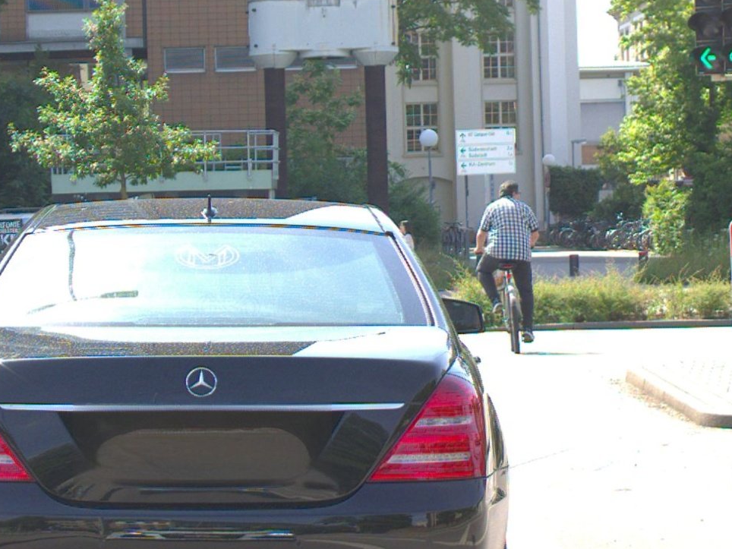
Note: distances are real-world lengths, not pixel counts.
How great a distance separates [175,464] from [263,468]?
0.79 ft

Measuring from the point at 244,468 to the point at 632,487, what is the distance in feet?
23.4

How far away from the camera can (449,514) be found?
707 cm

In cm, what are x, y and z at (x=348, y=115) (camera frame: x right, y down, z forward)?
(-48, -431, 7105)

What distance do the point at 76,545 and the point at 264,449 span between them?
0.57m

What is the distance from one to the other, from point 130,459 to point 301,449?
18.1 inches

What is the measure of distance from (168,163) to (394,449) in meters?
38.6

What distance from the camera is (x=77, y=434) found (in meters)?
7.02

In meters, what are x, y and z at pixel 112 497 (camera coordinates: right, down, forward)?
(-0.68, 0.60, 6.99)

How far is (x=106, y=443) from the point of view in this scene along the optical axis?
22.0 feet

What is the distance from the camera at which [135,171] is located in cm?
4524

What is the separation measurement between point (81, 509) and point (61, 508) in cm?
7

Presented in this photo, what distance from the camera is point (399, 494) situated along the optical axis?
23.3ft

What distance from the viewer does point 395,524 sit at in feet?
23.0

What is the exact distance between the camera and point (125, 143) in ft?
151

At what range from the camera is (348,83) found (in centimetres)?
7075

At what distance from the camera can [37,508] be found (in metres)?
7.04

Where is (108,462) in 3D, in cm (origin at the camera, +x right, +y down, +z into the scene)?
(-66, 48, 669)
